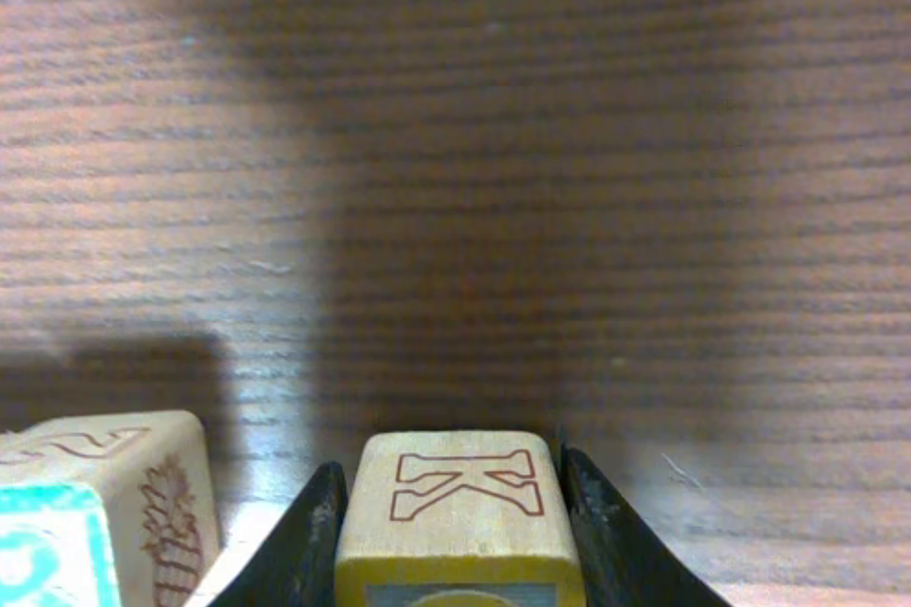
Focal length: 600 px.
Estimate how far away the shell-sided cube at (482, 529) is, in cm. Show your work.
Physical size ≈ 2.8 cm
Endpoints: (343, 529), (569, 529)
Size in pixels = 569 - 343 = 226 px
Distance = focal length × physical size / size in pixels = 600 × 2.8 / 226 = 7.4 cm
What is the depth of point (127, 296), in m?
0.10
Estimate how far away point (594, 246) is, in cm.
9.8
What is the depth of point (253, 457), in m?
0.11
